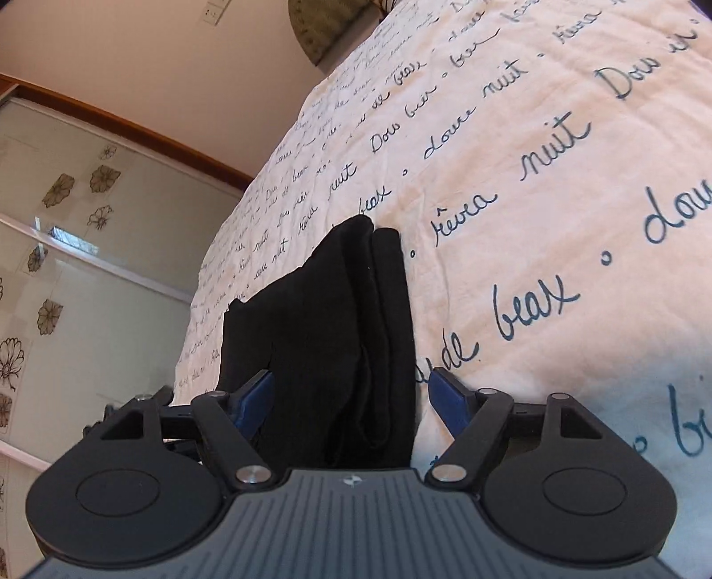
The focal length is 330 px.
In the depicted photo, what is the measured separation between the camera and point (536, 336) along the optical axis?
4.13 inches

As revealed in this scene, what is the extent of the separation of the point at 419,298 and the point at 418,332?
0.018 meters

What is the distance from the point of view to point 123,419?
0.216 feet

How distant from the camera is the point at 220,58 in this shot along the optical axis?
1.057 m

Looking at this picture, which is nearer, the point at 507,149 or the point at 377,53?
the point at 507,149

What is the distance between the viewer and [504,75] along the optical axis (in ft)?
0.494

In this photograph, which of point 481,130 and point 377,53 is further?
point 377,53

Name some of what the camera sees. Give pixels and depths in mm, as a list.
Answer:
- pants (337,338): 182 mm

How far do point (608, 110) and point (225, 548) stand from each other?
0.184 meters

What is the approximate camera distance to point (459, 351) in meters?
0.131

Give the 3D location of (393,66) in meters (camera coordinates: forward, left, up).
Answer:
(0.299, -0.043, 0.259)

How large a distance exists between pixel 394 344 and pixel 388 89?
0.257 metres

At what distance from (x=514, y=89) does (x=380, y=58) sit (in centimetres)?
29.5

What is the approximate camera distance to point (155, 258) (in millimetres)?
1157

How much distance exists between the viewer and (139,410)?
0.071 metres

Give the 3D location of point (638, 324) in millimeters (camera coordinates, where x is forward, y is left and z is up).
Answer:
(73, -87, -7)

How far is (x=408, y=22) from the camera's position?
1.059 feet

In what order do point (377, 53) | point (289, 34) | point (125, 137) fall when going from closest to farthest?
point (377, 53)
point (289, 34)
point (125, 137)
